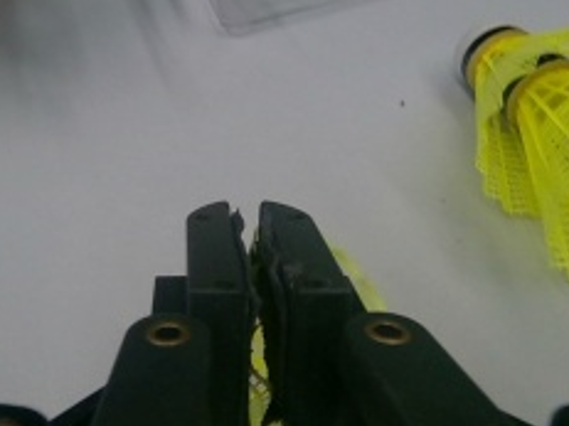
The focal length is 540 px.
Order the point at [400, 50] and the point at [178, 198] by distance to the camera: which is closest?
Pretty sure it's the point at [178, 198].
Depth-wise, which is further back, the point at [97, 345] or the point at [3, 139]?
The point at [3, 139] is the more distant one.
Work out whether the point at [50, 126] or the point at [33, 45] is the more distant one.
I think the point at [33, 45].
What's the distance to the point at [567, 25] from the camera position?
25.7 cm, roughly.
